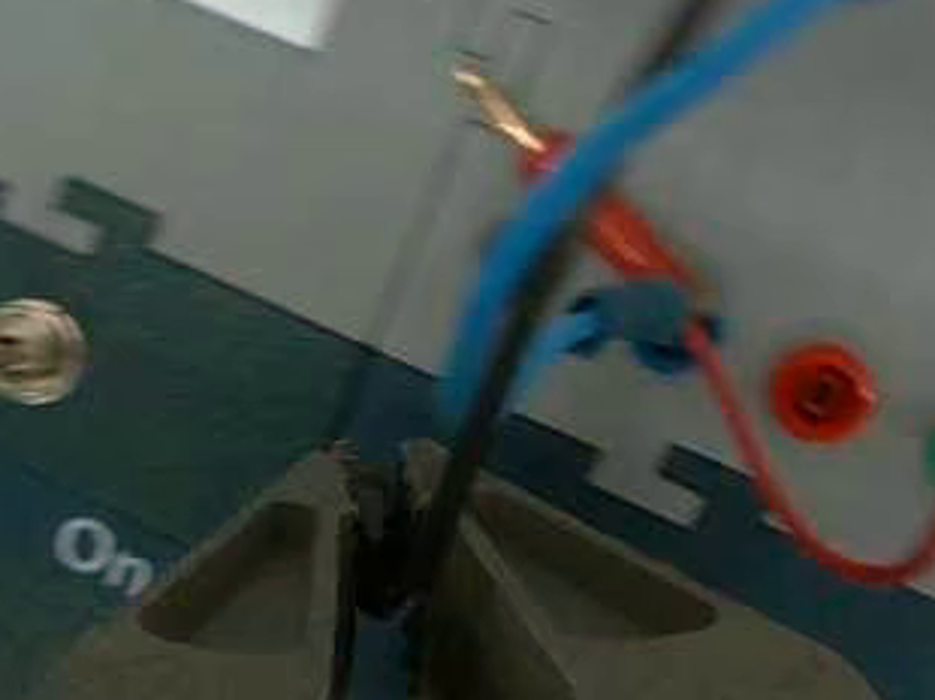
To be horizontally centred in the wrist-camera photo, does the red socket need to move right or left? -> left
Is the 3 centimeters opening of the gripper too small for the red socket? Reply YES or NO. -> NO
